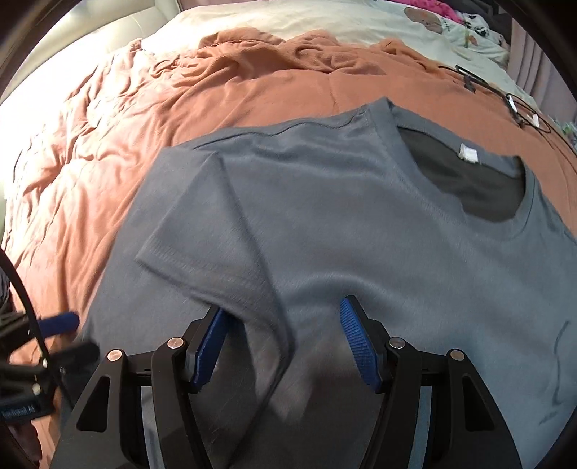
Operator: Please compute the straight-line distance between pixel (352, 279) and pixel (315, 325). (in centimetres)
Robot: Best guess: 3.2 cm.
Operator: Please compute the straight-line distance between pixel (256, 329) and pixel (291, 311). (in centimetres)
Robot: Best guess: 2.1 cm.
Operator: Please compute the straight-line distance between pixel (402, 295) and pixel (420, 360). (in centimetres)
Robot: Best guess: 5.4 cm.
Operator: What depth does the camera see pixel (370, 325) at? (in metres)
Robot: Pixel (370, 325) sits about 0.091 m away.
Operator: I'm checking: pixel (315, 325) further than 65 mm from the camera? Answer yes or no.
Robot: Yes.
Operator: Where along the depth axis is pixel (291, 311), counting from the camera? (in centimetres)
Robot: It's roughly 12.1 cm from the lens.
